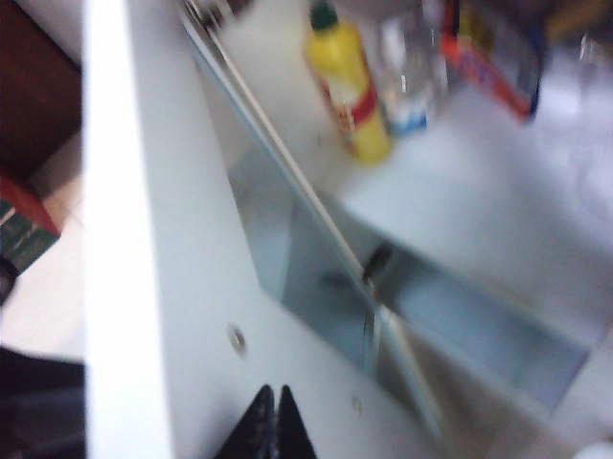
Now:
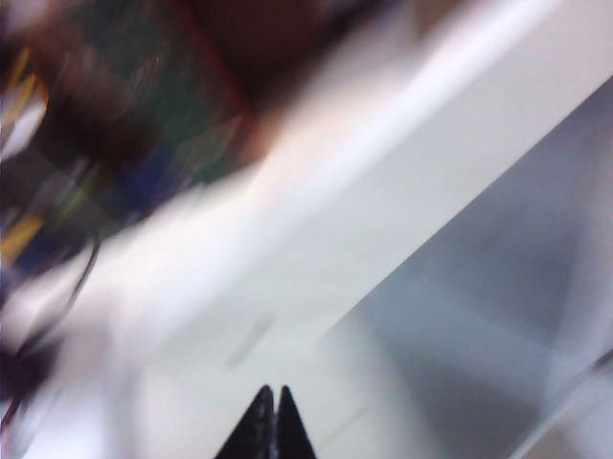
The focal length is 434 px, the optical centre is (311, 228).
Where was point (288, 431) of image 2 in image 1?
on the gripper
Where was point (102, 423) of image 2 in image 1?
out of view
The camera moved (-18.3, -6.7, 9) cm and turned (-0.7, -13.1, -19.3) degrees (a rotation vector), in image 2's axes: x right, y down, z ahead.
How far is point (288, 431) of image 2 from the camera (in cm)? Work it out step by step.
In image 1: it moves with the camera, so can't triangulate
Depth by eye ≈ 8.1 cm
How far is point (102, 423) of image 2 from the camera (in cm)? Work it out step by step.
In image 1: out of view, so can't triangulate
Depth by eye ≈ 32.8 cm
